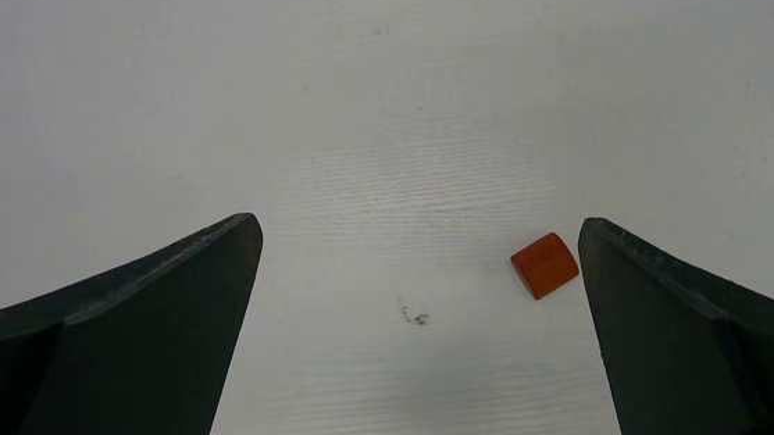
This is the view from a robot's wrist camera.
Input: How far is the fingertip position from the reddish round-topped block?
A. 8.8 centimeters
B. 4.5 centimeters
C. 2.3 centimeters
D. 17.5 centimeters
Output: D
